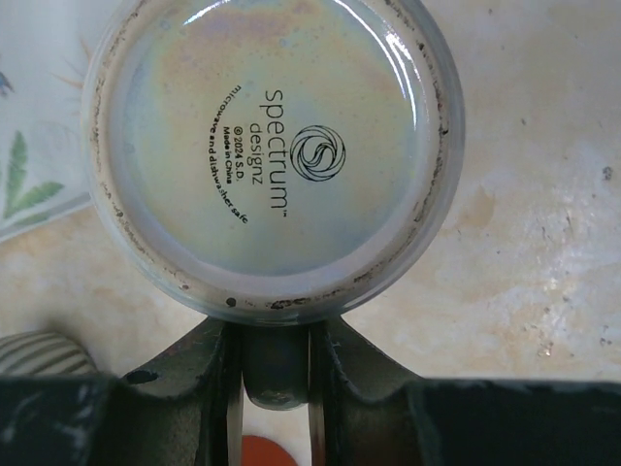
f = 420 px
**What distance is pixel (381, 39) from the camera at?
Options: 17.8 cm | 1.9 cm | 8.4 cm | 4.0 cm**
8.4 cm

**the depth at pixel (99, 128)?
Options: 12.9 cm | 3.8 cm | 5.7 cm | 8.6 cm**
8.6 cm

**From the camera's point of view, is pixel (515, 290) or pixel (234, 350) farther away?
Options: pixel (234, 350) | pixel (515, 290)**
pixel (515, 290)

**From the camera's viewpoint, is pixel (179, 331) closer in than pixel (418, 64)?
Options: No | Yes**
No

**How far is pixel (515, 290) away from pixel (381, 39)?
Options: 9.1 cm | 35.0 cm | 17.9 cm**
17.9 cm

